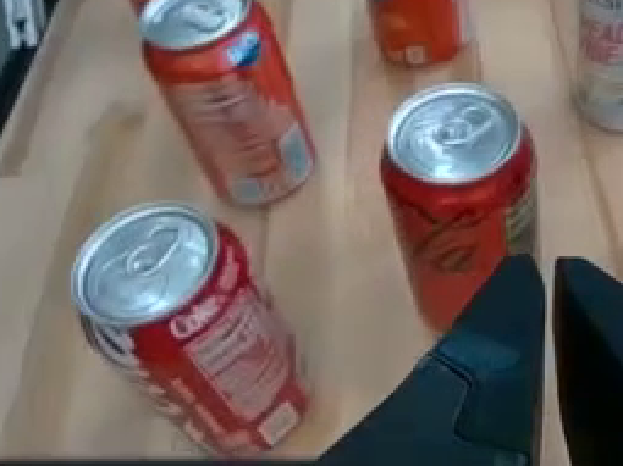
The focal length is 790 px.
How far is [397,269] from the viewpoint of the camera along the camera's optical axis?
1.397 ft

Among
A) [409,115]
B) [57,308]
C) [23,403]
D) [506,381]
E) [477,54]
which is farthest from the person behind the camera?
[477,54]

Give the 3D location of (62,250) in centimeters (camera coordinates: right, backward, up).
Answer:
(-13.8, -49.9, -0.8)

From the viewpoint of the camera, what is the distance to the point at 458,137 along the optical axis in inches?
12.14

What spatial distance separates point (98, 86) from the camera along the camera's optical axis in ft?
1.922

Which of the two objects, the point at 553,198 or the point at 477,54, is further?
the point at 477,54

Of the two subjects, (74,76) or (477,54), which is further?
(74,76)

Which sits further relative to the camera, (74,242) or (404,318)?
(74,242)

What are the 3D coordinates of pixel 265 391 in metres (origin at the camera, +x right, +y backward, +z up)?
(-0.017, -0.348, -0.065)

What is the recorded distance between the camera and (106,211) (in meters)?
0.509

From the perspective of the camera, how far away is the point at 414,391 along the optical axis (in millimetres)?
68

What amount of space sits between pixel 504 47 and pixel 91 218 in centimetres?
27.7

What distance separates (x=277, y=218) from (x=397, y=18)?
0.470ft

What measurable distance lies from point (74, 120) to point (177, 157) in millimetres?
92

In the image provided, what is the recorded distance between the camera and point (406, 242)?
0.338 m

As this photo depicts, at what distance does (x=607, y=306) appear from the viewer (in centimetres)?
8.3

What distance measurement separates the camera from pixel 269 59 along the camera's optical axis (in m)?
0.409

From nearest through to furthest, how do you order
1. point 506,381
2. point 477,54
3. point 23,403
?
point 506,381, point 23,403, point 477,54

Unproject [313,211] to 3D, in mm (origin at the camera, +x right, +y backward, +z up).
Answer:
(4, -466, 13)

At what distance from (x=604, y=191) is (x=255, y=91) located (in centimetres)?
19.5

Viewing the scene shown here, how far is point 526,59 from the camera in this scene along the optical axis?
49.5 cm

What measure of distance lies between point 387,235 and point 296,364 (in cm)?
10.1

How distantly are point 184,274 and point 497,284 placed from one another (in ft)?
0.728
